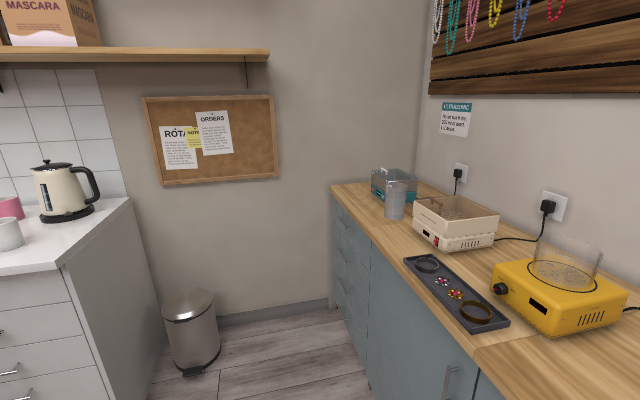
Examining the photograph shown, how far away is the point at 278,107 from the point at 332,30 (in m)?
0.455

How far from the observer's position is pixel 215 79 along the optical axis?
4.505ft

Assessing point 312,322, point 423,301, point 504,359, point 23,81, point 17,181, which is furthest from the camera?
point 312,322

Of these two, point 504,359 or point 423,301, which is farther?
point 423,301

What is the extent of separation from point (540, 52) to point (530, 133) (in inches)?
10.12

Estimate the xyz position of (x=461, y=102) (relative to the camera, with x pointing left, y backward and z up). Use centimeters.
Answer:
(-65.0, -132.8, 44.8)

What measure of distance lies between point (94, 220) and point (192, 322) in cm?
65.4

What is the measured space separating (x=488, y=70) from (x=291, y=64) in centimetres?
86.9

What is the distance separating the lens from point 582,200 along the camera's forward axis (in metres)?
0.871

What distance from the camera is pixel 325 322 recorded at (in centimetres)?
185.5

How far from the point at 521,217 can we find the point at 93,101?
1848mm

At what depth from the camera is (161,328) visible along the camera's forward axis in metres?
1.696

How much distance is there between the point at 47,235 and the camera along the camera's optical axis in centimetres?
105.8

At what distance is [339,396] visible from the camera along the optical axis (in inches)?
55.03

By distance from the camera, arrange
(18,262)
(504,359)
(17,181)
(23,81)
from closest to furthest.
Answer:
1. (504,359)
2. (18,262)
3. (23,81)
4. (17,181)

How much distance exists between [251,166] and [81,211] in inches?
29.41

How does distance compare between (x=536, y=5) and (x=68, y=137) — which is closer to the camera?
(x=536, y=5)

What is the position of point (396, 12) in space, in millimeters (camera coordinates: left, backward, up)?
(-385, -1456, 945)

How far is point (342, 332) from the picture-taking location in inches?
69.81

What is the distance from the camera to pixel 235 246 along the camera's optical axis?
167.6 centimetres

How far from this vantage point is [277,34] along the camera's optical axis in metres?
1.370

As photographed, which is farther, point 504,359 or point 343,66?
point 343,66

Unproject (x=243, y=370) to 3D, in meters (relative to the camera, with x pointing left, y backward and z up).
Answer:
(0.408, -1.542, -0.909)
